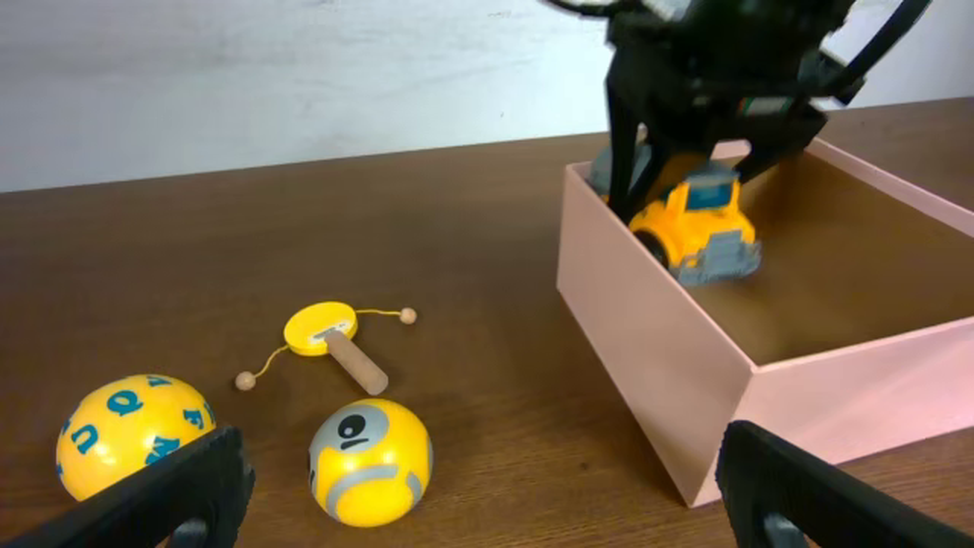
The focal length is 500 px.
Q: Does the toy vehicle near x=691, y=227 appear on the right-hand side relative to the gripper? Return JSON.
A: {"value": true}
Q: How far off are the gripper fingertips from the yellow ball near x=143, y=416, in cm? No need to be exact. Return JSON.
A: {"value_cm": 20}
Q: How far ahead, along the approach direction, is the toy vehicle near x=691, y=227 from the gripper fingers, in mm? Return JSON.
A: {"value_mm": 170}
